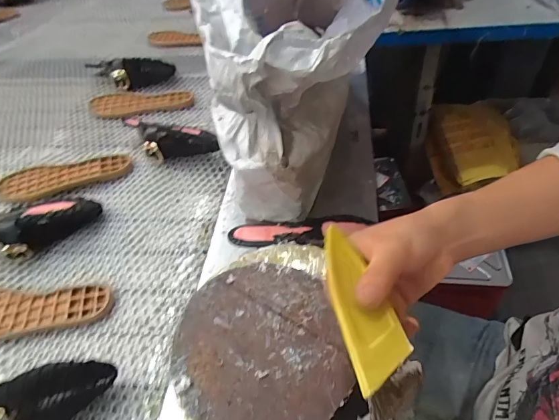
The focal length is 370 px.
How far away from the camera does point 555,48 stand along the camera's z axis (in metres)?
1.269

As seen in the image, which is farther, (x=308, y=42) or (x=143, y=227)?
(x=143, y=227)

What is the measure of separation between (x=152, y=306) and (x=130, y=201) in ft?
0.698

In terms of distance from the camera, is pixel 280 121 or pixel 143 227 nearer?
pixel 280 121

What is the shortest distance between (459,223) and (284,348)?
0.669 ft

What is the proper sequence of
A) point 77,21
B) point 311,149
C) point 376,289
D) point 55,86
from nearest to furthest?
point 376,289 < point 311,149 < point 55,86 < point 77,21

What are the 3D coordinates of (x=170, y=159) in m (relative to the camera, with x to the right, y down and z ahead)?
(-0.197, -0.092, 0.708)

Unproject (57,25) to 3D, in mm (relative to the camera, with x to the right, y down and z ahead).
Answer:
(-624, -524, 1125)

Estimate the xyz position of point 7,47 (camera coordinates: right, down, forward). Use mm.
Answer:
(-745, -448, 1103)

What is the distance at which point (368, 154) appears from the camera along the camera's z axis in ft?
2.149

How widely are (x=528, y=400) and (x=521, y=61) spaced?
135.7cm

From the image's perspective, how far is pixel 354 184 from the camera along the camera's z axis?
59.5 cm

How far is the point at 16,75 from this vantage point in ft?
3.168

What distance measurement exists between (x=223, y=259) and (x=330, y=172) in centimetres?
22.0

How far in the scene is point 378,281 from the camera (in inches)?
9.97

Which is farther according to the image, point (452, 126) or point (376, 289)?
point (452, 126)

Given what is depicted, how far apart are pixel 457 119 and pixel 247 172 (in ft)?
3.343

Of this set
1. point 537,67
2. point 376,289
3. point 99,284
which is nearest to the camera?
point 376,289

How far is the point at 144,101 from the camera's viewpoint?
852 mm

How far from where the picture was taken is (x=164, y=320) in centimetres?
50.4

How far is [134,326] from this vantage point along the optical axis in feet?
1.660

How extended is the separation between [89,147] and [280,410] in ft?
2.138

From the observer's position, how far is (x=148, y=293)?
1.752 ft
